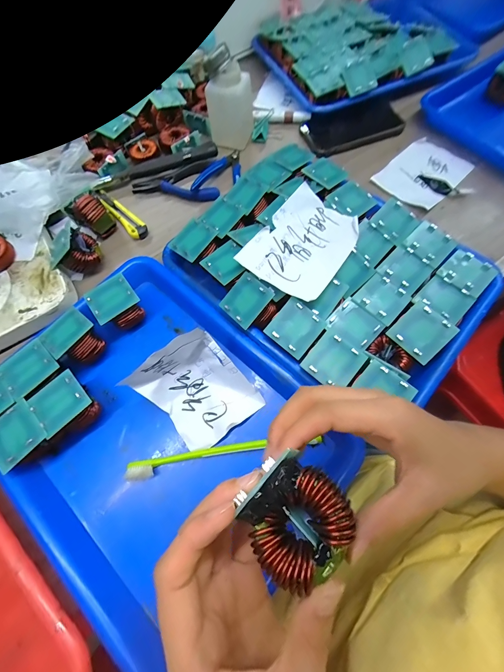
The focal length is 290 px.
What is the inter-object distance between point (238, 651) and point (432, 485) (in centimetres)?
12.6

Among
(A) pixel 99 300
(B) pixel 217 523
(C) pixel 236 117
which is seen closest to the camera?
(B) pixel 217 523

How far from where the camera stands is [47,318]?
33.4 centimetres

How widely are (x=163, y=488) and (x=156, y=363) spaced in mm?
125

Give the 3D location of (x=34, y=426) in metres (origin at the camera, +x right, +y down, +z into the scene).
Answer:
(-0.196, 0.082, 0.264)

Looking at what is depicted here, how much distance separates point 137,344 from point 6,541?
0.199 m

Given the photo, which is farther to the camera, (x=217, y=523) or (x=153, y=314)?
(x=153, y=314)

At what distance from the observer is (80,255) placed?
0.343m

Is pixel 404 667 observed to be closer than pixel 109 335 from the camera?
Yes

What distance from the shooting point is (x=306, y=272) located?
0.954 ft

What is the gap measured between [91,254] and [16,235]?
0.104 meters

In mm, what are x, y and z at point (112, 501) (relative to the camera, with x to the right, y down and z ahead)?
(-133, 158, 280)

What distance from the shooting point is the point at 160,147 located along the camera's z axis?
0.446 m

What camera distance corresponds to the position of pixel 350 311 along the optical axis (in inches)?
11.22

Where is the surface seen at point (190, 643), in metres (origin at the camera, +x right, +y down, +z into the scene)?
(-0.025, 0.125, 0.121)

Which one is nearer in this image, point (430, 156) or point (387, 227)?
point (387, 227)

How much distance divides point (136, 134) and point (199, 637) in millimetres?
573

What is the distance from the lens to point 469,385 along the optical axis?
0.539m

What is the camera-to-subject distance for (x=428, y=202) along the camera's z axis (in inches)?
16.73

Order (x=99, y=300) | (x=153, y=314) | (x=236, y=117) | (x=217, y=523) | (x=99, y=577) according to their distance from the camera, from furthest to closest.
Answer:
1. (x=236, y=117)
2. (x=153, y=314)
3. (x=99, y=300)
4. (x=99, y=577)
5. (x=217, y=523)

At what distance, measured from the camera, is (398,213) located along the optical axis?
332mm

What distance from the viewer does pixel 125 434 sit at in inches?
11.92

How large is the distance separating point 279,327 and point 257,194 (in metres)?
0.178
